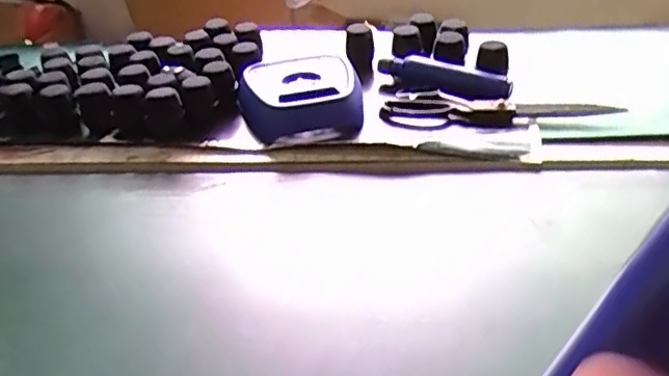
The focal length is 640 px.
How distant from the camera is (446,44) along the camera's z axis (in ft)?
2.96

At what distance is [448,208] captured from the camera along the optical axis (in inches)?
30.02

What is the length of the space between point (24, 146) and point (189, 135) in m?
0.20

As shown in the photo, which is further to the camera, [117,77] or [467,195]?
[117,77]

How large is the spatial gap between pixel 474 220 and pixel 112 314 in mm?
424

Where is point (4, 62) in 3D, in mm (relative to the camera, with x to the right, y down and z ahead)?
(-537, -204, 1036)

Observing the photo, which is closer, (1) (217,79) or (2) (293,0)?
(1) (217,79)

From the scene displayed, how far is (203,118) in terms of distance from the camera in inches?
34.12

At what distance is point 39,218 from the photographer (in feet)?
2.48

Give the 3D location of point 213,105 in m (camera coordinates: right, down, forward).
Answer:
(-0.165, -0.113, 0.868)

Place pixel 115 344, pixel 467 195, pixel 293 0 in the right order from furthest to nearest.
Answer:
pixel 293 0, pixel 467 195, pixel 115 344

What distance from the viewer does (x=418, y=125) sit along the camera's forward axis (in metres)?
0.84

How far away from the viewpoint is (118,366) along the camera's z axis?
0.71 meters

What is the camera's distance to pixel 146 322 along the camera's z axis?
0.68 m

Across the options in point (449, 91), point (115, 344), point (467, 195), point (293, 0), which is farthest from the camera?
point (293, 0)

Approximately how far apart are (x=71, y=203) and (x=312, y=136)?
0.30 m

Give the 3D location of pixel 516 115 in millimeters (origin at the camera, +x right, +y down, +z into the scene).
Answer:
(231, -91, 806)

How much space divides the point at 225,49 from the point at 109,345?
44.7cm

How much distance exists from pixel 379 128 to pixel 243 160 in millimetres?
186

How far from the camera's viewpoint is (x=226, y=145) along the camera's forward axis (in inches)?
31.99

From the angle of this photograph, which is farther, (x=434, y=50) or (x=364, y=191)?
(x=434, y=50)

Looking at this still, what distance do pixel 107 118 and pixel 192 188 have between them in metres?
0.19

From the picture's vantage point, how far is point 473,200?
2.482 feet
